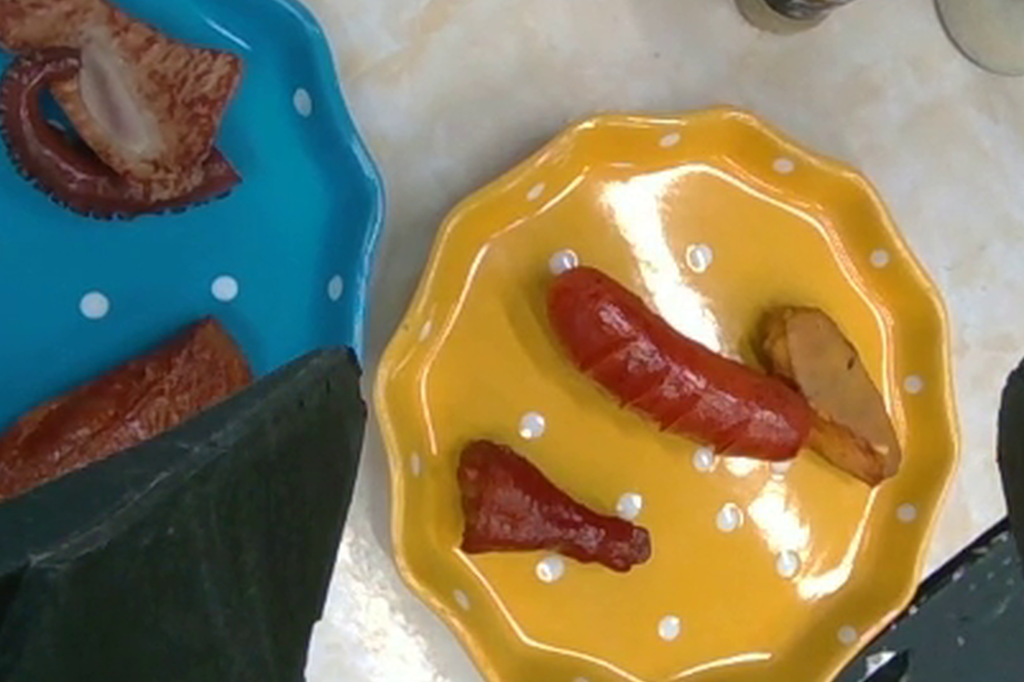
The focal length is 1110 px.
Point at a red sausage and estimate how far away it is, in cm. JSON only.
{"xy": [685, 384], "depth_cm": 32.9}
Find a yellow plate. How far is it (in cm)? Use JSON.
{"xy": [700, 644], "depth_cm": 35.5}
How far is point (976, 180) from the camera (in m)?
0.421
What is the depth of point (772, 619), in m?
0.365
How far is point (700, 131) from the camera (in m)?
0.356
